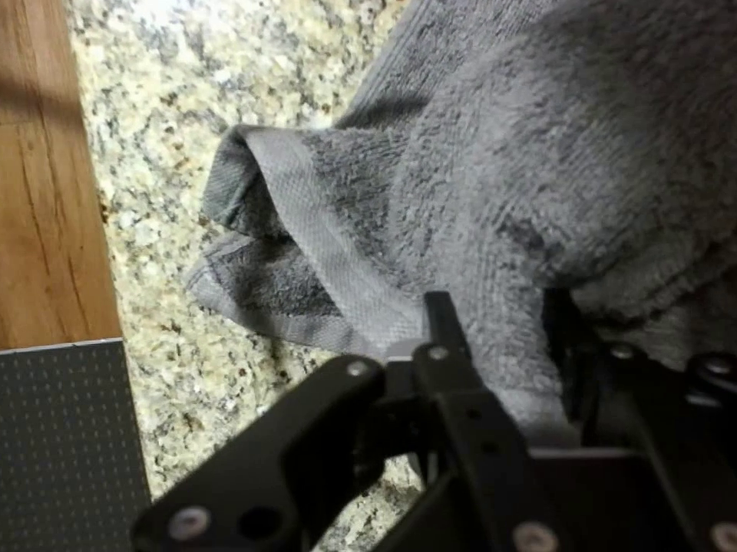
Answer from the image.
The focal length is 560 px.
Need depth of the spot at pixel (178, 133) from the camera. No need to be exact. Tell me briefly.

11 inches or so.

Need depth of the spot at pixel (550, 507) from the camera. No need to be exact. Tell me briefly.

3 inches or so.

Need depth of the spot at pixel (712, 296) from the camera. No need to be exact. Tell me briefly.

6 inches or so.

Need depth of the spot at pixel (569, 383) from the camera. No need to be exact. Tell me briefly.

6 inches or so.

Need depth of the spot at pixel (308, 267) from the camera. No need to be exact. Tell me briefly.

10 inches or so.

Need depth of the spot at pixel (315, 48) from the camera. No need to be exact. Tell me briefly.

10 inches or so.

how far away is the spot at pixel (691, 245) from the camera in this shot
No need to be exact. Tell me briefly.

5 inches from the camera.

